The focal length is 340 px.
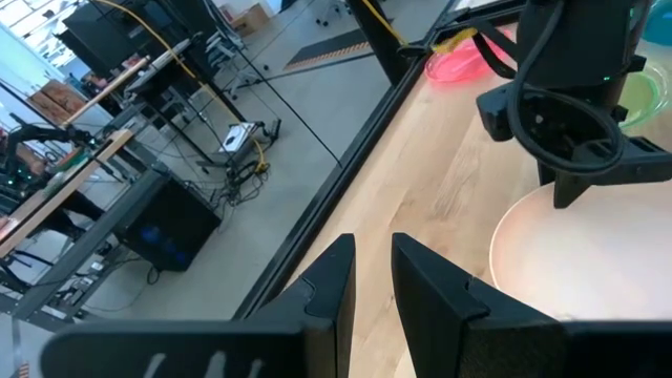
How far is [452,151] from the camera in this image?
1.649ft

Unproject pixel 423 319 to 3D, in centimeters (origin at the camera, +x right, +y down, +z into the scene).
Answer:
(1.9, 2.9, 7.7)

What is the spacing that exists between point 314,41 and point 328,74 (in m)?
1.15

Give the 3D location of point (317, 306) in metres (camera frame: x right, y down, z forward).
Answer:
(-0.004, 0.021, 0.062)

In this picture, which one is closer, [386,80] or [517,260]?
[517,260]

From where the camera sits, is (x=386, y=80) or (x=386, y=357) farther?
(x=386, y=80)

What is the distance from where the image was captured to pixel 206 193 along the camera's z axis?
2.98 meters

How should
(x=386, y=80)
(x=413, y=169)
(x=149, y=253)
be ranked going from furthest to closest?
(x=386, y=80) → (x=149, y=253) → (x=413, y=169)

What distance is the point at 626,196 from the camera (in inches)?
13.12

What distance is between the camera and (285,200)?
235.4 centimetres

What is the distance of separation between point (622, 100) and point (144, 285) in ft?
9.76

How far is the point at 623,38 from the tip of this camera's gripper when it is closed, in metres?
0.21

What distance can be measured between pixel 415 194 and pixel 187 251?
240.7 centimetres

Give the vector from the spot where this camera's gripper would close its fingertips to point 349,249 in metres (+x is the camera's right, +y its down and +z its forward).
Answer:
(-0.007, -0.004, -0.018)

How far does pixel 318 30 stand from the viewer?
4383 millimetres

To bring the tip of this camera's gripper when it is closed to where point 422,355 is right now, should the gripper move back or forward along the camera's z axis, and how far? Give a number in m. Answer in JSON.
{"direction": "back", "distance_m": 0.031}

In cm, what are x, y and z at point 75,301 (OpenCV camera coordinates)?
(-211.3, 87.3, 269.2)

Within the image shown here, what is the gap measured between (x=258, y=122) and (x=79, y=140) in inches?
54.42

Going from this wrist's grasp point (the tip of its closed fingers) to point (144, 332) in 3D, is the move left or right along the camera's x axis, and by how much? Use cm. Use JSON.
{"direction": "left", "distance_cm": 3.0}

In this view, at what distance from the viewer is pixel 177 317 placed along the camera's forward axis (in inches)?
82.78

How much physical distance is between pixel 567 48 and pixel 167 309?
2.53 meters

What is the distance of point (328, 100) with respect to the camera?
9.569 feet

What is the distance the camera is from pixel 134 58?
2598mm

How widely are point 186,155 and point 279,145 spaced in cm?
112.5

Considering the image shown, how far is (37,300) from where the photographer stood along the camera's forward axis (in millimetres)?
2382

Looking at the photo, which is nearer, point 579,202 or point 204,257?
point 579,202

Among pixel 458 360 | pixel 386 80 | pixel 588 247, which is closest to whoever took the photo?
pixel 458 360
